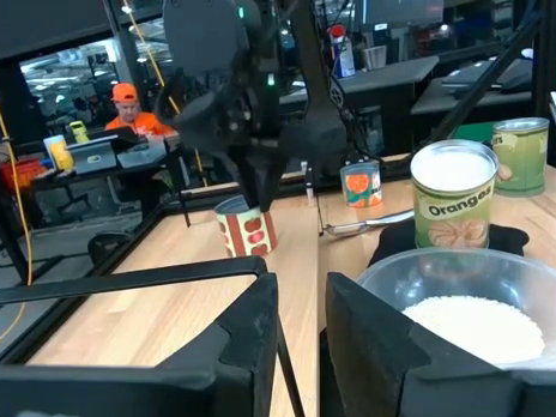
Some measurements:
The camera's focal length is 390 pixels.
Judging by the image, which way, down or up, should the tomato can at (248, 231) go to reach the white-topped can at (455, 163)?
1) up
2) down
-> 1
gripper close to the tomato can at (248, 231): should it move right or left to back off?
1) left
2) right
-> 2
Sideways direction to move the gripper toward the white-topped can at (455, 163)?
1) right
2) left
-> 1
